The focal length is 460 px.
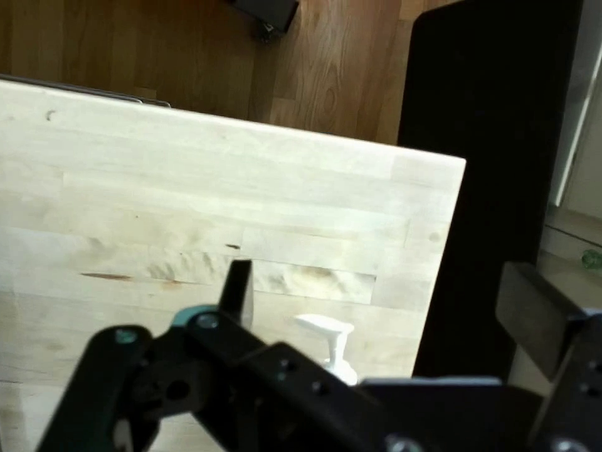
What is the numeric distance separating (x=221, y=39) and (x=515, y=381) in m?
1.011

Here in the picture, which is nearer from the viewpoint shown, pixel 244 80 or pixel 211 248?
pixel 211 248

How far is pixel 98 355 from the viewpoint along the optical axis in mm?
99

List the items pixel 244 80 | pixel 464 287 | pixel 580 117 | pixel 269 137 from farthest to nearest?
pixel 244 80 > pixel 464 287 > pixel 580 117 > pixel 269 137

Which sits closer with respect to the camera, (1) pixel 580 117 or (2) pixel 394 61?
(1) pixel 580 117

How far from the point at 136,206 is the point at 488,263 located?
760 millimetres

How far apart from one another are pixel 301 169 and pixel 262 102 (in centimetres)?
94.5

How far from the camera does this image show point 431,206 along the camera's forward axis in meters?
0.333

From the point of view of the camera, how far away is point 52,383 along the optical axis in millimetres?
332

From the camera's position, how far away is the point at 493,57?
3.006 ft

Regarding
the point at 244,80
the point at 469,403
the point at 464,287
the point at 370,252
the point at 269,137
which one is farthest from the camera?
the point at 244,80

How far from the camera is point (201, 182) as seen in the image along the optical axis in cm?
31.0

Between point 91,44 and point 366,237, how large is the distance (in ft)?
3.506

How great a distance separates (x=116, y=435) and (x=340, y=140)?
0.856ft

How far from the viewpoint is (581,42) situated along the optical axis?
78.1 centimetres

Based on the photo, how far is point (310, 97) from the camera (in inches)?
48.28

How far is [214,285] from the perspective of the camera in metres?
0.329

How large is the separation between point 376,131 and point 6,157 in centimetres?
108.2

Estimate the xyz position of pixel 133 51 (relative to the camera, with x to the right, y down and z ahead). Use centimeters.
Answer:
(-41.7, -43.4, 113.6)

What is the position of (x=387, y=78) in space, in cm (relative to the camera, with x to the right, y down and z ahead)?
(23.1, -39.7, 124.3)

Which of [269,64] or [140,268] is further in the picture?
[269,64]

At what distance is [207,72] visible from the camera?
1.173 meters

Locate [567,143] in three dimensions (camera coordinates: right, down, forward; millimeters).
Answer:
(447, -138, 785)
